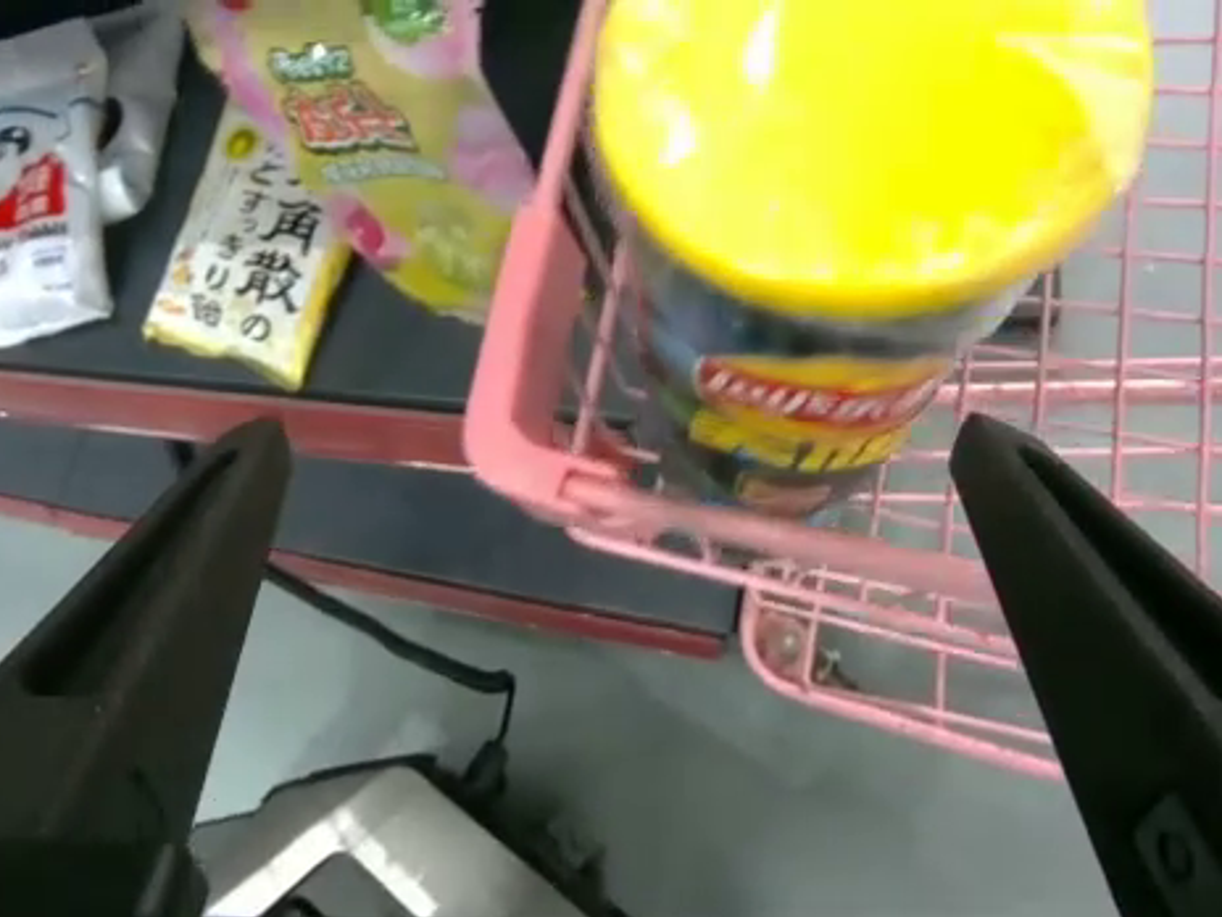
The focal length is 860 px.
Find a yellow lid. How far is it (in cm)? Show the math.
Pixel: (873, 154)
Endpoints: (604, 159), (1139, 159)
Apparent span = 1139 - 604 = 535 px
Physical span ≈ 6.2 cm
Depth = focal length * physical span / apparent span = 860 * 6.2 / 535 = 10.0 cm
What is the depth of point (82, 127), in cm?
58.0
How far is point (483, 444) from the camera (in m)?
0.21
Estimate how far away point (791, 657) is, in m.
0.77
